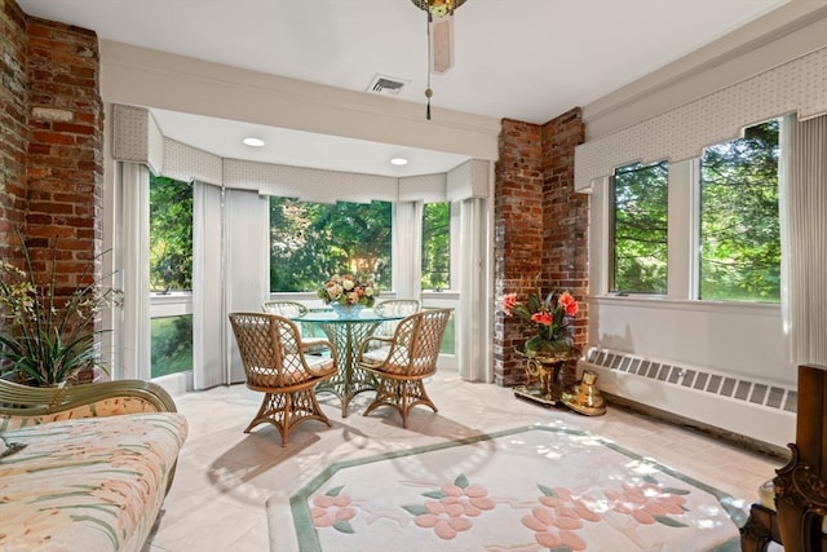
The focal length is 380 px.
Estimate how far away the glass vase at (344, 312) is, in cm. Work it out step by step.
Opposite edges: (330, 305), (362, 308)
Actual span: about 29.4 cm
Apparent span = sqrt((362 - 330)^2 + (308 - 305)^2) = 32 px
Distance from the camera = focal length * actual span / apparent span = 380 * 29.4 / 32 = 349.1 cm
